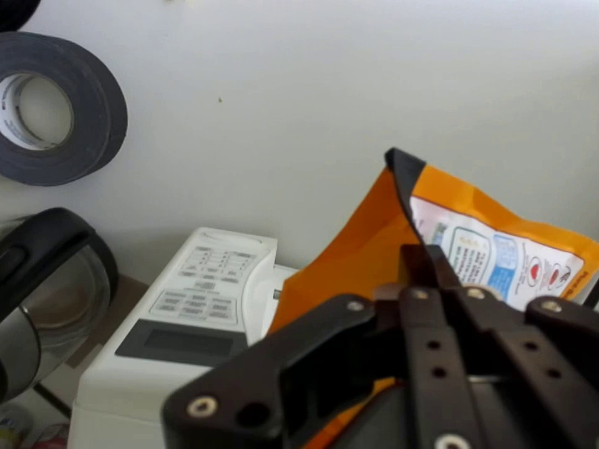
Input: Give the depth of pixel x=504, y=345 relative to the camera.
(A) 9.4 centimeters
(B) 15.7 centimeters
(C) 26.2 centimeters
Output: A
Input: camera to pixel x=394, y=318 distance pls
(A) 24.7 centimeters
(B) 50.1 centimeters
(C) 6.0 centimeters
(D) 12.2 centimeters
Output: D
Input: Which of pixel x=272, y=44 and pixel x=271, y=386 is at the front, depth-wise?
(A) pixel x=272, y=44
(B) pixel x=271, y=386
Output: B
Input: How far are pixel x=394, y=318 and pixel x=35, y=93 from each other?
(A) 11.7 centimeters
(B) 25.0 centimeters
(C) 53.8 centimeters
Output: C
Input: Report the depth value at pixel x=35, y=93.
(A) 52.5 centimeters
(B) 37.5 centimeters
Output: A
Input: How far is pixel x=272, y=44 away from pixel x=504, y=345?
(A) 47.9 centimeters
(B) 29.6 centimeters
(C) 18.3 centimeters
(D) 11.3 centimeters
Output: A
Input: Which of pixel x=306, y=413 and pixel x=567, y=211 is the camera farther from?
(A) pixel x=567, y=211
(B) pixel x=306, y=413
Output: A
